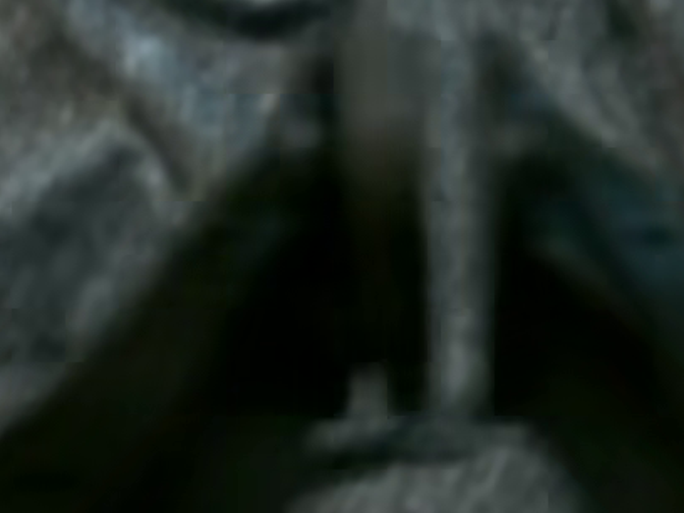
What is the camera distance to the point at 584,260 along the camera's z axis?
7.8cm

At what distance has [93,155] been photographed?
5.78 inches

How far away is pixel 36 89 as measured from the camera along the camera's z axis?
0.149 metres

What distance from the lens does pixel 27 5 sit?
0.150 m

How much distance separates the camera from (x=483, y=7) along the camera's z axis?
0.498 ft

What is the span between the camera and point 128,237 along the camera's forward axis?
0.483 feet

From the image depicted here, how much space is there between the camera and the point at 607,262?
76mm

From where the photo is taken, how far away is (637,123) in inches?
6.08

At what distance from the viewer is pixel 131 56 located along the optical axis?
0.476 ft
